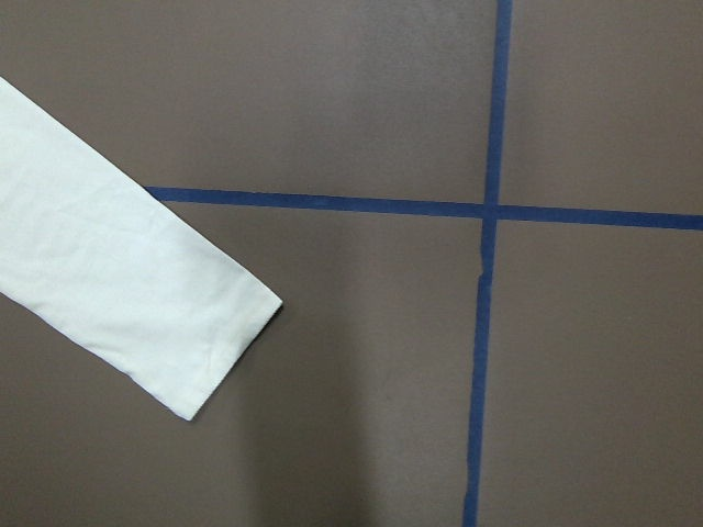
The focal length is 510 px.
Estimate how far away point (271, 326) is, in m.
0.38
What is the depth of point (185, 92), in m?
0.37
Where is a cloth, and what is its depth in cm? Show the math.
Position in the image: (99, 258)
Endpoints: (42, 317), (142, 188)
Span in pixels = sqrt((142 - 42)^2 + (317 - 188)^2) = 163 px
Real span: about 12.8 cm
Depth = focal length * real span / span in pixels = 510 * 12.8 / 163 = 40.0 cm
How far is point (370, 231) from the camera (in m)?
0.36
